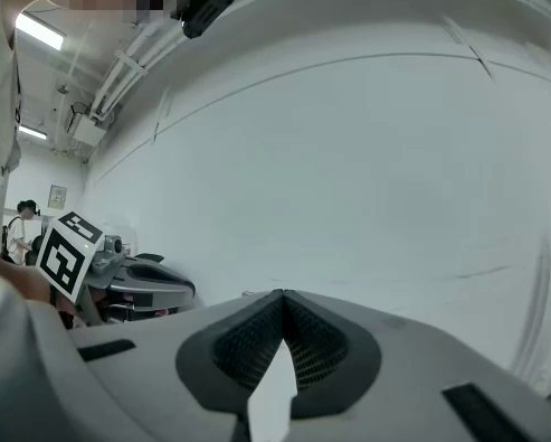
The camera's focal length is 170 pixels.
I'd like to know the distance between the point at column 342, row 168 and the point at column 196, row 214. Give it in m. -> The Euclidean distance from the point at column 342, row 168 to the point at column 196, row 214 measures 0.794 meters.
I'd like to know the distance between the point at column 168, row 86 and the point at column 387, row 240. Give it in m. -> The Euclidean distance from the point at column 168, row 86 to the point at column 387, row 240 measures 2.400 meters.
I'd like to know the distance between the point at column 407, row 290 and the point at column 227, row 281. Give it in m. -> The Euclidean distance from the point at column 407, row 290 to the point at column 227, row 281 measures 0.759 meters.
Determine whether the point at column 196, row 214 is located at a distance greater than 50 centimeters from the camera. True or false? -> true
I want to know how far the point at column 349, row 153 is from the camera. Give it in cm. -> The range from the camera to the point at column 349, row 153 is 60.5 centimeters.
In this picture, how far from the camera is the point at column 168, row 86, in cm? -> Seen from the camera, the point at column 168, row 86 lies at a depth of 139.4 centimeters.
